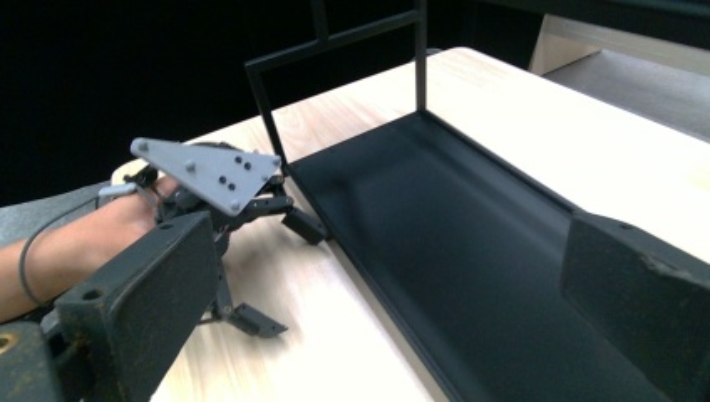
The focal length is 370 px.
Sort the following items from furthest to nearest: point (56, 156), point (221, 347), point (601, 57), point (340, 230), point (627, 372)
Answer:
point (601, 57) → point (56, 156) → point (340, 230) → point (221, 347) → point (627, 372)

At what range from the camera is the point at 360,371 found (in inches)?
9.39

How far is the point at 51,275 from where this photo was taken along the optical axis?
25.4cm

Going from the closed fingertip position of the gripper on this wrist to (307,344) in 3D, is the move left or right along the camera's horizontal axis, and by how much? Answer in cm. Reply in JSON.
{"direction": "left", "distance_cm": 4.2}

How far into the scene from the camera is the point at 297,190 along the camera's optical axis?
1.272 feet

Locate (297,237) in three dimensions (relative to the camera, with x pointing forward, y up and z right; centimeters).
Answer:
(33.8, -3.4, -5.3)

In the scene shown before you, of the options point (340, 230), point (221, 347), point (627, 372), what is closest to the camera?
point (627, 372)

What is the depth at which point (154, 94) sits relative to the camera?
1.156 meters

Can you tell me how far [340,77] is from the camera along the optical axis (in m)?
1.375

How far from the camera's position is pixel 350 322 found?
0.268 metres

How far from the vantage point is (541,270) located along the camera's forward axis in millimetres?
276

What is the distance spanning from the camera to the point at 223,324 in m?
0.279

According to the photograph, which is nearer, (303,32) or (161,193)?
(161,193)

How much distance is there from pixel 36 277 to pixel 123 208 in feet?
0.243

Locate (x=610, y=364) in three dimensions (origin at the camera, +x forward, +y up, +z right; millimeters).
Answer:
(222, -101, 157)

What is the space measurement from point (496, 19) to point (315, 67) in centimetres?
83.4

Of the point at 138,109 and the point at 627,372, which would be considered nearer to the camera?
the point at 627,372

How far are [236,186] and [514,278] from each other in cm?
21.0

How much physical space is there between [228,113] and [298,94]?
26.1 centimetres

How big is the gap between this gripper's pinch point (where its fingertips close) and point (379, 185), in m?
0.261

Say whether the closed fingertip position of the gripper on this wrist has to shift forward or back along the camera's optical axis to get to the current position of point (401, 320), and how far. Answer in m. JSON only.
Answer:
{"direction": "forward", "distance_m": 0.139}

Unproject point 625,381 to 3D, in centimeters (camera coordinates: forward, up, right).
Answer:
(21.5, -10.7, 16.1)

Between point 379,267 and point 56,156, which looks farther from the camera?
point 56,156

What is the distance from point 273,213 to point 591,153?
0.329 m

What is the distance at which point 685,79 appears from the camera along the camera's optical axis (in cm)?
161.3

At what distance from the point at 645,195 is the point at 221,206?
1.178 ft

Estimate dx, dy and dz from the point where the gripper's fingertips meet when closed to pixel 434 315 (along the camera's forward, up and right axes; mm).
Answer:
(145, -75, 48)
